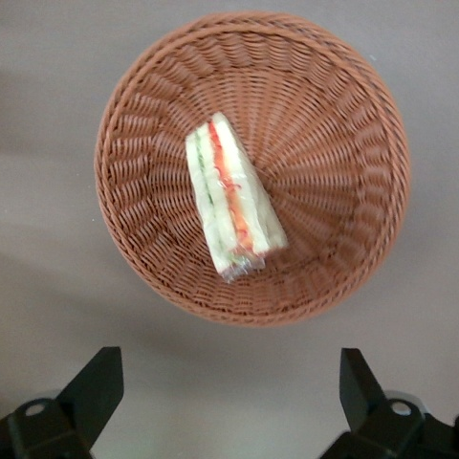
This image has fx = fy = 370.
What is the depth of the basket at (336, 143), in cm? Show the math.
Actual size: about 28.6 cm
Opposite edges: (96, 169), (407, 169)
Size in the image = 407 - 96 = 311 px
Distance = focal length * actual size / size in the image = 370 * 28.6 / 311 = 34.0 cm
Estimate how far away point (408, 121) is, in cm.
36.7
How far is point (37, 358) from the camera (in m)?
0.490
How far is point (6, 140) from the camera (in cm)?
40.0
